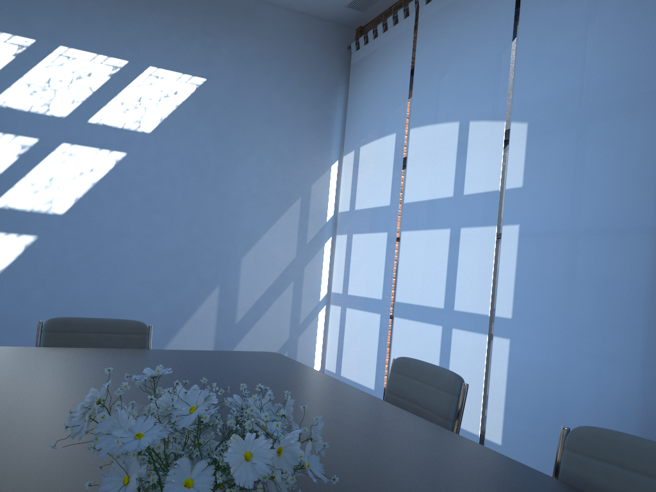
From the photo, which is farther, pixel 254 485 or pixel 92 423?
pixel 92 423

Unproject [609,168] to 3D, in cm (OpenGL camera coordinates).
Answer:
(156, 55, -315)

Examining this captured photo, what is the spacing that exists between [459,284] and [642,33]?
77.0 inches

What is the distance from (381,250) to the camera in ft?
17.3

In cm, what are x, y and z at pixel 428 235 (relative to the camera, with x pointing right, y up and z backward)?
(82, 27, -463)

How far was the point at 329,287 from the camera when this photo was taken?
6259mm

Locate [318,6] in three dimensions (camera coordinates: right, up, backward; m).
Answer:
(-0.10, 2.70, -5.85)

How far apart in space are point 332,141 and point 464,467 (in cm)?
520

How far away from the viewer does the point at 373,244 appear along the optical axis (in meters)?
5.42

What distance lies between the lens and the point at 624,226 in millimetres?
3039

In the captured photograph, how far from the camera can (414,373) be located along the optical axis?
93.5 inches

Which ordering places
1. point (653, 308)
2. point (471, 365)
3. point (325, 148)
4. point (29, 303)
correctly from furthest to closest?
point (325, 148) > point (29, 303) > point (471, 365) > point (653, 308)

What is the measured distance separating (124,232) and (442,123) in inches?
120

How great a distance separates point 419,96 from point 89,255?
329 centimetres

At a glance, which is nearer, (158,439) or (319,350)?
(158,439)

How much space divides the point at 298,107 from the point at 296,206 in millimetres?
1047

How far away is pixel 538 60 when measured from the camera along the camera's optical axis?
12.1 ft

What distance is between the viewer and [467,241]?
13.7ft

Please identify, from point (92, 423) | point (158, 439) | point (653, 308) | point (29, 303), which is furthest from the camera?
point (29, 303)

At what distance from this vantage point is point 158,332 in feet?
18.0

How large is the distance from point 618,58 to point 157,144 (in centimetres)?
396

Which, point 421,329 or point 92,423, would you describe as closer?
point 92,423

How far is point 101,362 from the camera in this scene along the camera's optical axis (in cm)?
235
